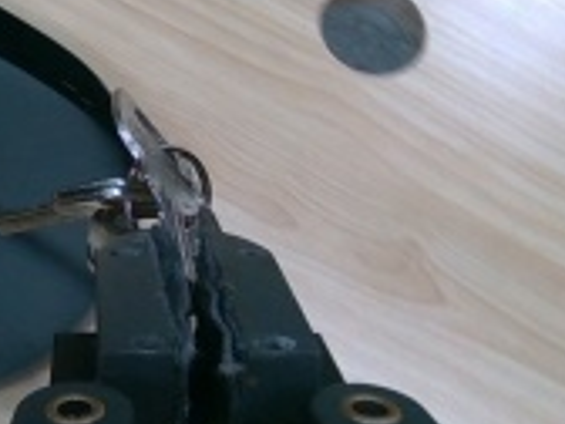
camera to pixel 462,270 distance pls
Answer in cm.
I'd say 32.5cm.
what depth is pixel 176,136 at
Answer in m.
I'd say 0.315m.
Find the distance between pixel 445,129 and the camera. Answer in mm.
Depth: 348mm.
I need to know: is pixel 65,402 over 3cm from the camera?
Yes
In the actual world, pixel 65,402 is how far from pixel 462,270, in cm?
They're about 27.2cm apart.
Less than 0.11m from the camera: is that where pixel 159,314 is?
Yes
